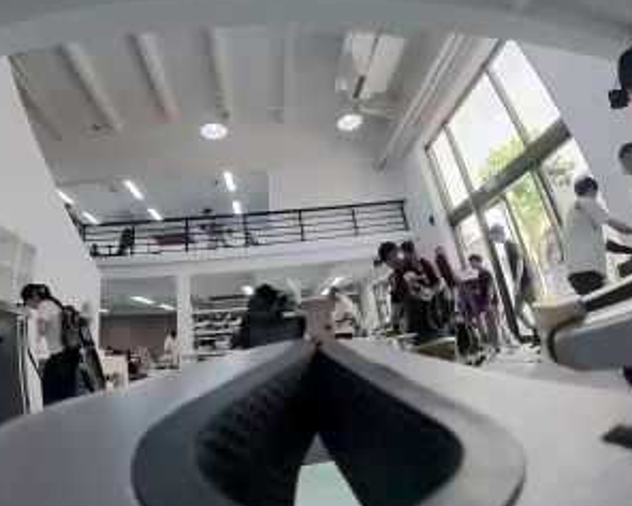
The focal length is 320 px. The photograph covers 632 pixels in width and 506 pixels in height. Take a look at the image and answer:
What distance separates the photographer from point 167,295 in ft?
24.121

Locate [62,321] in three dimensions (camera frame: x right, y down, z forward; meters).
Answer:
(-2.208, 0.696, 2.455)

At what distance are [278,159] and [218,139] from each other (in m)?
1.546

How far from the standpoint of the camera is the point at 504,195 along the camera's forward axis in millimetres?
4930

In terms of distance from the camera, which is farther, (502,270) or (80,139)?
(80,139)

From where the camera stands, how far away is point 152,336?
7.409 meters

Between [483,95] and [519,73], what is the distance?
0.966 m

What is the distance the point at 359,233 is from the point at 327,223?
770 millimetres

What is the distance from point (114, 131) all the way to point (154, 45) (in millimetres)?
2670

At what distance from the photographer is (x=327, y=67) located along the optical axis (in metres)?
5.906

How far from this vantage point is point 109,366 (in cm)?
426.1

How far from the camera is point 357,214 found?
7.396m

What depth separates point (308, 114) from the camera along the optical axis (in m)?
7.215

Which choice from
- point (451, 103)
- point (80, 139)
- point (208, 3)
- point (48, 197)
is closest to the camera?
point (208, 3)

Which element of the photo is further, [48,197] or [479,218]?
[479,218]

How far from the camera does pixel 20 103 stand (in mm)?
2428

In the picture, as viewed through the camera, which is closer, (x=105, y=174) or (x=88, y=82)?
(x=88, y=82)

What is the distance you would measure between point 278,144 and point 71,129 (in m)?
5.213

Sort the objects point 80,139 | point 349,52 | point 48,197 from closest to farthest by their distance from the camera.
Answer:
point 48,197 → point 349,52 → point 80,139

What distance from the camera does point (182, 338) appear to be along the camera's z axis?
639.1cm

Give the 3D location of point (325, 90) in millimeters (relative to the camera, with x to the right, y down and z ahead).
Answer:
(222, -3606, 6547)

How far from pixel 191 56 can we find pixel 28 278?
5101mm

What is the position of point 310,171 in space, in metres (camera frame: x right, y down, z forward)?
(-0.130, -1.939, 7.521)
